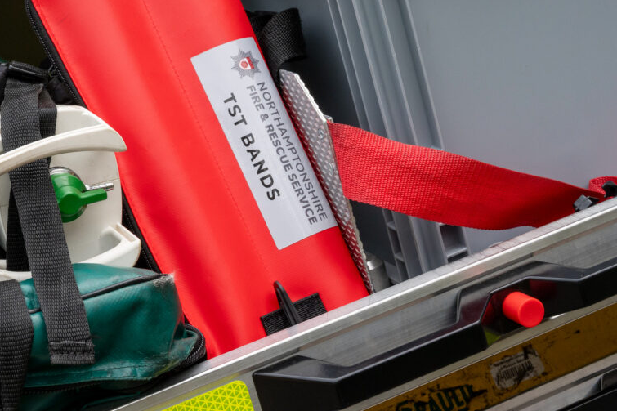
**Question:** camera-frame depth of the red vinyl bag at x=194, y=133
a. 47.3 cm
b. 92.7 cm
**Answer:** b

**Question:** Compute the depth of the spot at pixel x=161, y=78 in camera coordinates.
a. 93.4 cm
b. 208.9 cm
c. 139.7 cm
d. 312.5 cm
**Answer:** a

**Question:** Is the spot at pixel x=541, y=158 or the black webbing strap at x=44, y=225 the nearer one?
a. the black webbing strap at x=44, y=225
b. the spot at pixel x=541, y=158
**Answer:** a

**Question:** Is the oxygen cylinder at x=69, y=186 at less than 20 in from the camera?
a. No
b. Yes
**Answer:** a

